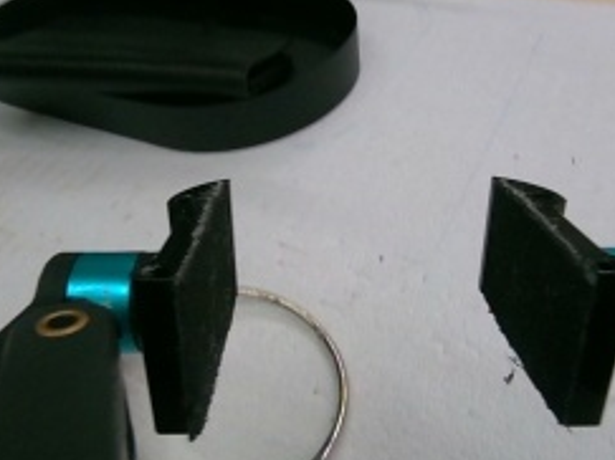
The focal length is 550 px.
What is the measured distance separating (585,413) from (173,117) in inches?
10.01

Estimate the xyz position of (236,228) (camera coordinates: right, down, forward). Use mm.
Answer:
(-33, 0, 257)

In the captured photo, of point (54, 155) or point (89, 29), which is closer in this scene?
point (54, 155)

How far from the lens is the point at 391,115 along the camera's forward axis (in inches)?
11.97

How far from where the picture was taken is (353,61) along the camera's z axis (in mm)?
318

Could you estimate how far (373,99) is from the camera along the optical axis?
12.49 inches

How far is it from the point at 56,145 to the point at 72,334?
0.964ft

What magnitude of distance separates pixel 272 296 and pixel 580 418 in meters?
0.15

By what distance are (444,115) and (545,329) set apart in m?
0.23

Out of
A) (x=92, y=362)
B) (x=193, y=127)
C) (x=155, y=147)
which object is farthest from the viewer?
(x=155, y=147)

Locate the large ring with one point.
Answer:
(279, 405)

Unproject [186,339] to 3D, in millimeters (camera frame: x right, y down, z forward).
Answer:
(-18, 16, 80)

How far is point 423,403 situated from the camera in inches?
7.23

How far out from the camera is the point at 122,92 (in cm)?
29.6

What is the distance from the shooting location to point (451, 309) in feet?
0.68

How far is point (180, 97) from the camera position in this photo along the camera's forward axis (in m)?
0.29

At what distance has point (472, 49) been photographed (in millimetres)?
340

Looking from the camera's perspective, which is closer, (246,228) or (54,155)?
(246,228)
